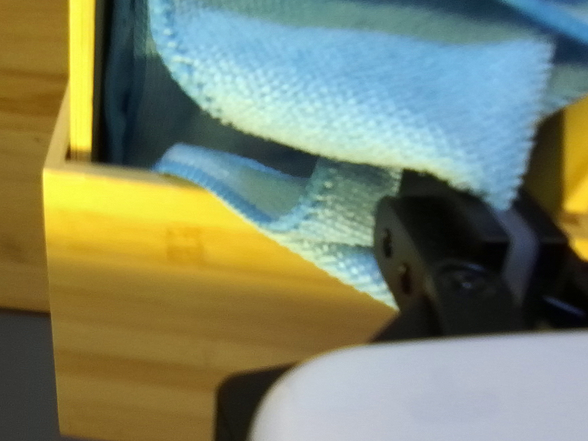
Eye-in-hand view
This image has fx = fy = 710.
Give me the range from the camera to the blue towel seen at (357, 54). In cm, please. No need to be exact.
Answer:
14cm
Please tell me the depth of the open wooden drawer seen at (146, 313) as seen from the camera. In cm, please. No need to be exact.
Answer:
25cm
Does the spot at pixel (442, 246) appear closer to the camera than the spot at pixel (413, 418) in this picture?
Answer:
No
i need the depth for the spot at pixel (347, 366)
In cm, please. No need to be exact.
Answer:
8cm
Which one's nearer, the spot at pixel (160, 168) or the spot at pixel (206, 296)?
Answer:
The spot at pixel (160, 168)
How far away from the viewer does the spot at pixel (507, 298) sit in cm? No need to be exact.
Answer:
11cm
